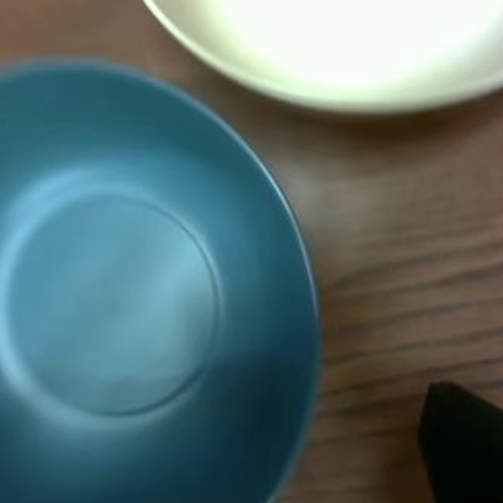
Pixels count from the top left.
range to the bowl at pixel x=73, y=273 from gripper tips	139 mm
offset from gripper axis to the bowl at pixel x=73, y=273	left by 51 mm / down by 40 mm
